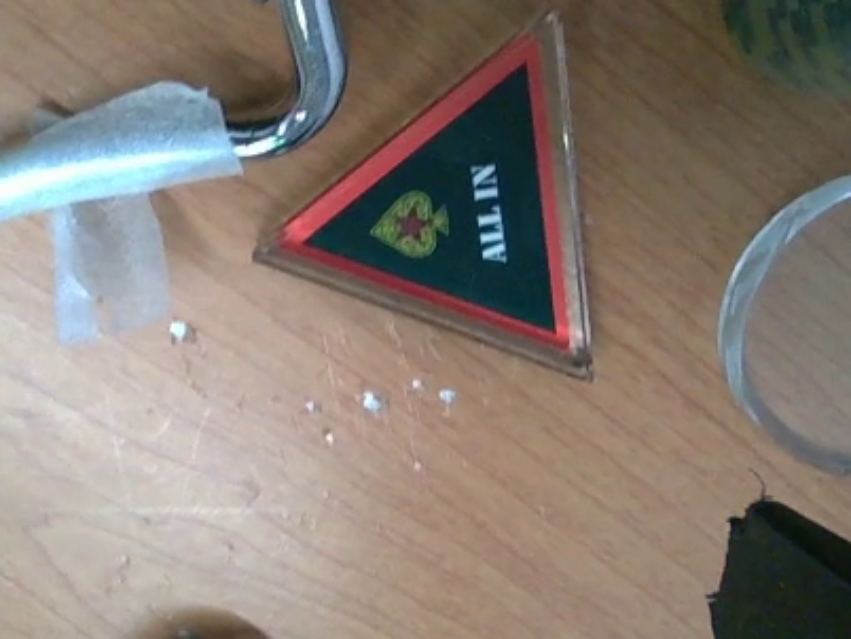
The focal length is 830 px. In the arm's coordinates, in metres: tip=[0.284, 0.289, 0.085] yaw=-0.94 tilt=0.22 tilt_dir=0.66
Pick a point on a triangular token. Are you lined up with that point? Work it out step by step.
Triangular token: at (451, 229)
Going straight down, the gripper lands at: (329, 338)
Gap right in the image: about 0.024 m
Gap up in the image: about 0.022 m
Image right, in the arm's axes = (cos(yaw), sin(yaw)) = (cos(-0.94), sin(-0.94)) = (0.590, -0.808)
Image up, in the arm's axes = (-sin(yaw), cos(yaw)) = (0.808, 0.590)
Move = gap right * image right + gap up * image up = 0.024 * (0.590, -0.808) + 0.022 * (0.808, 0.590) = (0.032, -0.006) m
New position = tip + move = (0.284, 0.289) + (0.032, -0.006) = (0.316, 0.283) m
Distance to move = sqrt(0.032^2 + (-0.006)^2) = 0.033 m
Lined up (within 0.02 m)? 0.033 >= 0.02, so no
